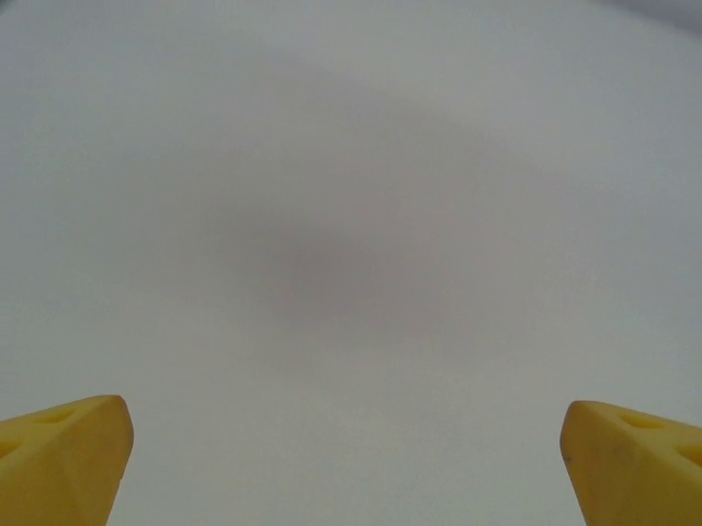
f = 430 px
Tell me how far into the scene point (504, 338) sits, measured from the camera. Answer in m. 0.274
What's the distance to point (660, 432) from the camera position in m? 0.076
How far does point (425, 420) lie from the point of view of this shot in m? 0.247
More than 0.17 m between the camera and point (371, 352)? Yes.
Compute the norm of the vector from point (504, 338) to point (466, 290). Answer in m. 0.038
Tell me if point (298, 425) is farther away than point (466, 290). No.
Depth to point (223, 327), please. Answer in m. 0.250
